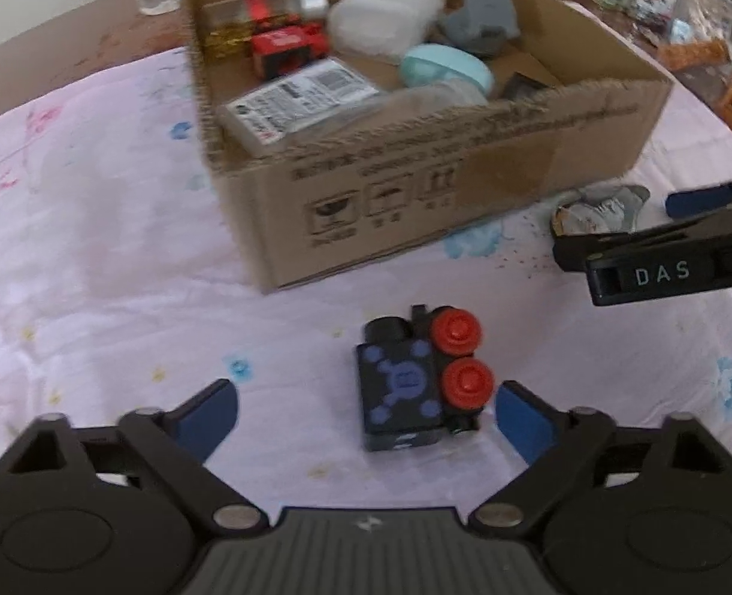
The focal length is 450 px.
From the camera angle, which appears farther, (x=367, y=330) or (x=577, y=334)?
(x=577, y=334)

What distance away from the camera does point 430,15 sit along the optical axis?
27.8 centimetres

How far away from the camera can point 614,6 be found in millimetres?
447

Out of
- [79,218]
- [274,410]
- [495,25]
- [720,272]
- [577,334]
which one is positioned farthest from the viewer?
[495,25]

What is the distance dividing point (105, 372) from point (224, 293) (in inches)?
2.68

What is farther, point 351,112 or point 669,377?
point 351,112

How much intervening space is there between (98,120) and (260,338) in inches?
8.90

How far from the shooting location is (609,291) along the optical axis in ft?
0.486

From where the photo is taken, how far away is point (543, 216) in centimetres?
23.2

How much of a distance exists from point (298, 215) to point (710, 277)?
5.91 inches

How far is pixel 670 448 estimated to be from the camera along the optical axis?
71 millimetres

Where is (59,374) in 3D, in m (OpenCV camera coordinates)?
(-0.144, 0.037, 0.171)

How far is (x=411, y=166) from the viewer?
166 mm

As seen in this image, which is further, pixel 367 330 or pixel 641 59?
pixel 641 59

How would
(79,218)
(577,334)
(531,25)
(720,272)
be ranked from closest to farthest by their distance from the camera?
(720,272) → (577,334) → (79,218) → (531,25)

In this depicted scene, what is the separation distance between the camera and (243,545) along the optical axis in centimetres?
5.4

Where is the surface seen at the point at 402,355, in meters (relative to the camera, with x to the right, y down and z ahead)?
(0.013, 0.021, 0.159)

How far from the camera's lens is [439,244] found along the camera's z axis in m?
0.219

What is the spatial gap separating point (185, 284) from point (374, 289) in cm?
9.0

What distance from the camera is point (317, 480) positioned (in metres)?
0.160

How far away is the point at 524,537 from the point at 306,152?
0.414 ft

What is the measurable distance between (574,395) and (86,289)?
239 millimetres

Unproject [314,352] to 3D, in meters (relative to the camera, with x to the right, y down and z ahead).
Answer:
(-0.022, 0.023, 0.188)
